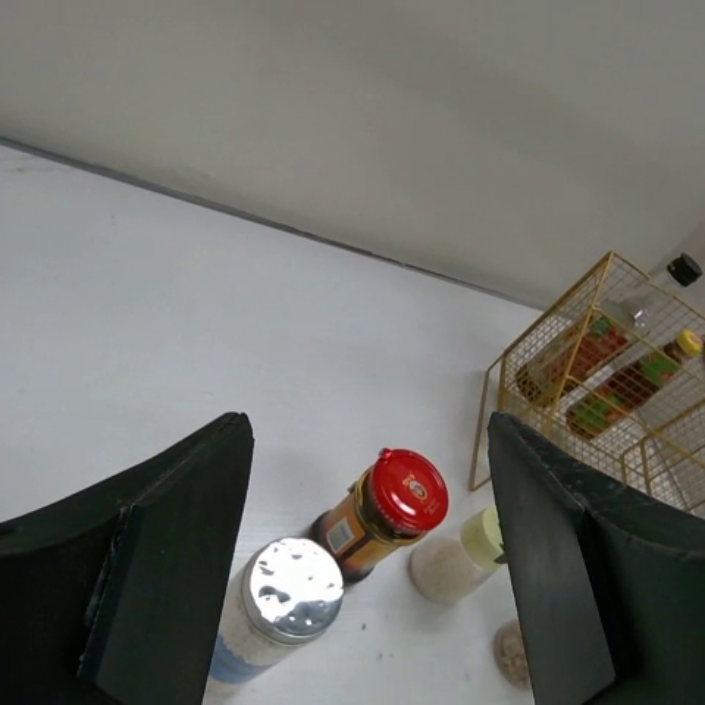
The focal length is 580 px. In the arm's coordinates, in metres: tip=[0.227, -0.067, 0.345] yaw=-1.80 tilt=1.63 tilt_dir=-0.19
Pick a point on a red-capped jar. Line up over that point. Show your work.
Red-capped jar: at (398, 500)
Going straight down, the gripper lands at: (120, 703)
Error right in the picture ≈ 0.129 m
Error up in the picture ≈ 0.116 m
Picture right, in the arm's axes = (cos(yaw), sin(yaw)) = (cos(-1.80), sin(-1.80)) = (-0.227, -0.974)
Picture up, in the arm's axes = (-sin(yaw), cos(yaw)) = (0.974, -0.227)
Move = error right × picture right + error up × picture up = 0.129 × (-0.227, -0.974) + 0.116 × (0.974, -0.227) = (0.084, -0.152) m
Target = tip + move = (0.227, -0.067) + (0.084, -0.152) = (0.311, -0.219) m
Distance to move = √(0.084² + (-0.152)²) = 0.174 m
Lined up before moving (within 0.02 m)? 0.174 ≥ 0.02, so no
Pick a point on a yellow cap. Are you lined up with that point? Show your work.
Yellow cap: at (481, 535)
Going straight down, the gripper lands at: (120, 703)
Error right in the picture ≈ 0.232 m
Error up in the picture ≈ 0.133 m
Picture right, in the arm's axes = (cos(yaw), sin(yaw)) = (cos(-1.80), sin(-1.80)) = (-0.227, -0.974)
Picture up, in the arm's axes = (-sin(yaw), cos(yaw)) = (0.974, -0.227)
Move = error right × picture right + error up × picture up = 0.232 × (-0.227, -0.974) + 0.133 × (0.974, -0.227) = (0.077, -0.256) m
Target = tip + move = (0.227, -0.067) + (0.077, -0.256) = (0.304, -0.323) m
Distance to move = √(0.077² + (-0.256)²) = 0.267 m
Lined up (within 0.02 m)? 0.267 ≥ 0.02, so no
